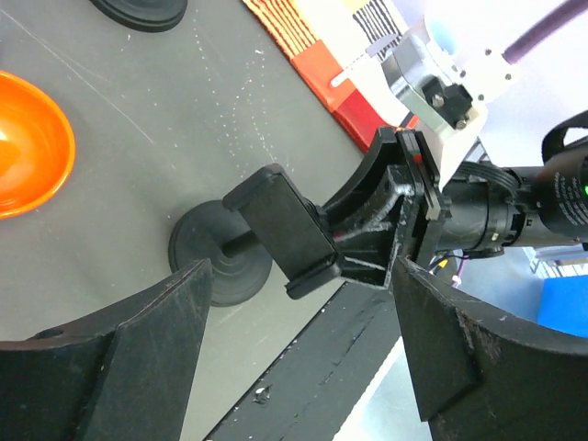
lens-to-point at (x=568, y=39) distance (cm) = 56.9
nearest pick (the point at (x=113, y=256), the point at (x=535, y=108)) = point at (x=113, y=256)
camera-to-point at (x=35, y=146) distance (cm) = 28.6
